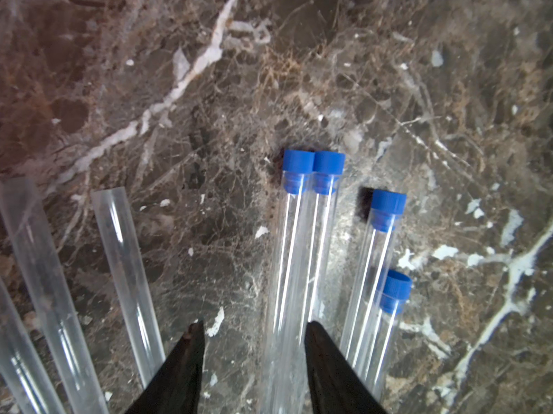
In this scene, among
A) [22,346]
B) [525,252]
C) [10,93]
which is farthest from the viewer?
[525,252]

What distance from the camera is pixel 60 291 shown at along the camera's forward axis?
0.117 meters

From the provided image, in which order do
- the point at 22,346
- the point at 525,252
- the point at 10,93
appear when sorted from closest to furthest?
the point at 10,93, the point at 22,346, the point at 525,252

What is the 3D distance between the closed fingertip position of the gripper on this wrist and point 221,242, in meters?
0.049

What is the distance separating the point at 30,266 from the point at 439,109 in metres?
0.236

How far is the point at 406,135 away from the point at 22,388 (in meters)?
0.260

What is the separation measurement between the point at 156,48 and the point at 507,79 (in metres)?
0.187

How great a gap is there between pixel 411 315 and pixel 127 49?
0.213 meters

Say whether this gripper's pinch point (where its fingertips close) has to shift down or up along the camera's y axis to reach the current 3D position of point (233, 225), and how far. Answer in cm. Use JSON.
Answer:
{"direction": "up", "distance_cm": 3.9}

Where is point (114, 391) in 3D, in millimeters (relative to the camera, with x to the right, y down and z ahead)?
(-99, 105, 133)

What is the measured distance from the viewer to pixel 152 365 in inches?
5.28

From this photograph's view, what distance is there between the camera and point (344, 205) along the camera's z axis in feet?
0.449

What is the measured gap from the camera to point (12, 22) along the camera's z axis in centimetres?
9.4

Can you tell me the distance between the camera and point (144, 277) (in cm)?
12.4

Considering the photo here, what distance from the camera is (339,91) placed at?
125mm

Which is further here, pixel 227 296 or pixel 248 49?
pixel 227 296

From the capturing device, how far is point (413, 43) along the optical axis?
0.127 meters

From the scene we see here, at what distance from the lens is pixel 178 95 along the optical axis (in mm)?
112

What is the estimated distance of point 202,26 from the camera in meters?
0.108

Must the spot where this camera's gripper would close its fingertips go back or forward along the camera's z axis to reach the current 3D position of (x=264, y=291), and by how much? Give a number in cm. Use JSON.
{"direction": "forward", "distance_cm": 4.2}

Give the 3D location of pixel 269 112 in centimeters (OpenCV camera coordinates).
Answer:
(-0.5, -4.6, 12.1)

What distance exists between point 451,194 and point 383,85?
7.2cm

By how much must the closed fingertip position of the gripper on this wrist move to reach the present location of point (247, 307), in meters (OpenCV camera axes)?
(-0.007, 0.007, 0.042)

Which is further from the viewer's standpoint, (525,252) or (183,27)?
(525,252)

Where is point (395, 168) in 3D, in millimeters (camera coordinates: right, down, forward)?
(66, -20, 138)

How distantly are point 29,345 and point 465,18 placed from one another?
0.290m
